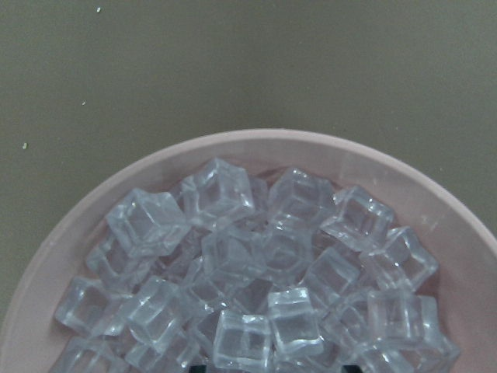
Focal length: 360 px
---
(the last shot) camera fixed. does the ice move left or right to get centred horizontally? right
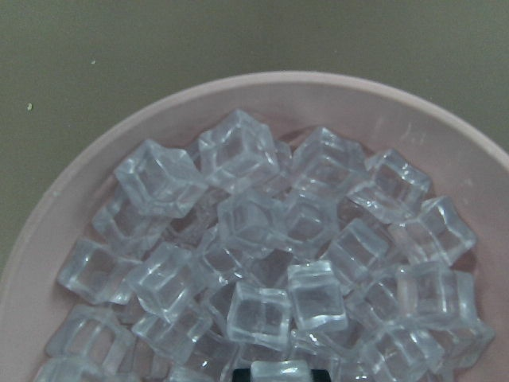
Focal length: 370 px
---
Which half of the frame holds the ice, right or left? left
